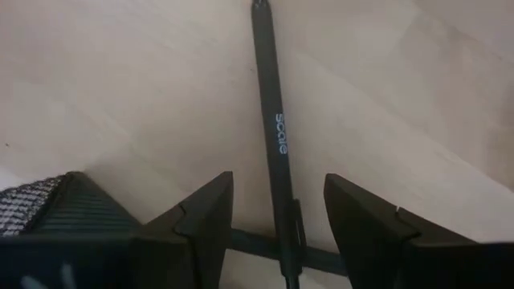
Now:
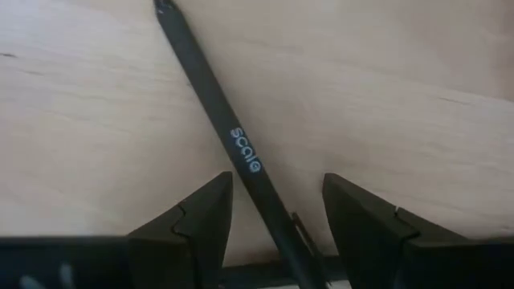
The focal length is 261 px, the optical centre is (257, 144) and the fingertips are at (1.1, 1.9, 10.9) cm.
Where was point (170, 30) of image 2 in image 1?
[259, 24]
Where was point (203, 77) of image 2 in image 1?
[271, 68]
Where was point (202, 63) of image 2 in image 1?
[273, 58]
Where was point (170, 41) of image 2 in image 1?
[254, 33]
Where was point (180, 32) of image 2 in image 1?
[265, 28]
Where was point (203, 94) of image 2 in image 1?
[263, 81]
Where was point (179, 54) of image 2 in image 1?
[256, 45]
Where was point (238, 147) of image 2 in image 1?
[276, 130]
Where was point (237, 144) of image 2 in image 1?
[276, 128]
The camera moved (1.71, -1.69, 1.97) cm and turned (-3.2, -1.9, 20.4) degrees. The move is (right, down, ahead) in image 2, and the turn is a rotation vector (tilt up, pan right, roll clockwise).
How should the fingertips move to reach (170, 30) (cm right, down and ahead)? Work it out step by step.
In image 1: (259, 24)
Lens distortion: small
Corrected for the turn = (259, 24) rotated by (3.2, 1.9, -20.4) degrees = (222, 12)
Disparity in x = 222 - 170 = 52 px
Pixels from centre = 222 - 257 = -35 px
Depth = (focal length * move right - pixels from centre * move ahead) / disparity = (261 * 1.71 - (-35) * 1.97) / 52 = (446.31 - (-68.95)) / 52 = 515.26 / 52 = 9.9 cm
Right of the camera = (x - centre x) * depth / focal length = (170 - 257) * 9.9 / 261 = -3.3 cm
Down from the camera = (y - centre y) * depth / focal length = (30 - 144) * 9.9 / 261 = -4.3 cm
Offset = (right, down, depth) - fingertips = (-3.3, -4.3, 9.9) - (1.1, 1.9, 10.9) = (-4.4, -6.2, -1.0) cm
Between the fingers? no
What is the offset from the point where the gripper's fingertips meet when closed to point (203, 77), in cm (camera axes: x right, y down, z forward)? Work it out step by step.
In image 1: (271, 68)
Lens distortion: small
Corrected for the turn = (271, 68) rotated by (3.2, 1.9, -20.4) degrees = (249, 50)
Disparity in x = 249 - 203 = 46 px
Pixels from centre = 249 - 257 = -8 px
Depth = (focal length * move right - pixels from centre * move ahead) / disparity = (261 * 1.71 - (-8) * 1.97) / 46 = (446.31 - (-15.76)) / 46 = 462.07 / 46 = 10.0 cm
Right of the camera = (x - centre x) * depth / focal length = (203 - 257) * 10.0 / 261 = -2.1 cm
Down from the camera = (y - centre y) * depth / focal length = (77 - 144) * 10.0 / 261 = -2.6 cm
Offset = (right, down, depth) - fingertips = (-2.1, -2.6, 10.0) - (1.1, 1.9, 10.9) = (-3.2, -4.5, -0.9) cm
Between the fingers? no
